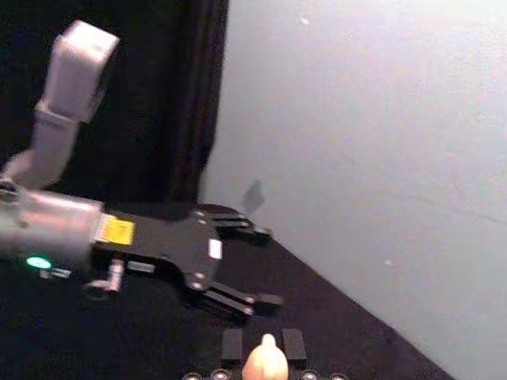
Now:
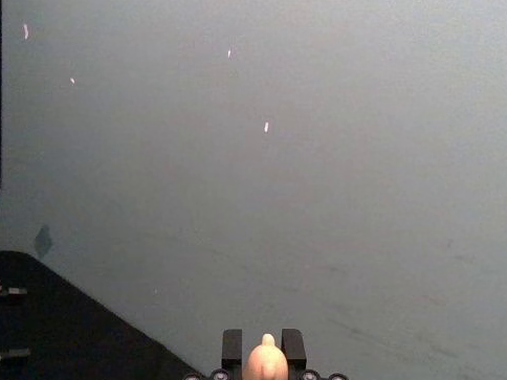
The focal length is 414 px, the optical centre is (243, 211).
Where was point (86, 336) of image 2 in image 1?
[302, 300]
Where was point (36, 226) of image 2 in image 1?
[246, 181]
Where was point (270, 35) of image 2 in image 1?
out of view
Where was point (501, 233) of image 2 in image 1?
out of view
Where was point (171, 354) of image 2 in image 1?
[401, 340]
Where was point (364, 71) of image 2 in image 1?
out of view
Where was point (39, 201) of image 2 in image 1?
[253, 155]
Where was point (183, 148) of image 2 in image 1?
[453, 85]
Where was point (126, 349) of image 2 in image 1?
[348, 322]
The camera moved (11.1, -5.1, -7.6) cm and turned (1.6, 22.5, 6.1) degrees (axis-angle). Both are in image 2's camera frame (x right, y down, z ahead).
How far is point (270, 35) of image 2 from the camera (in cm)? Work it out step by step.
Match in image 1: out of view, so can't triangulate
Depth by eye ~ 50.0 cm
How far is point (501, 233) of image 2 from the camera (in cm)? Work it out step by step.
Match in image 1: out of view, so can't triangulate
Depth by eye ~ 37.1 cm
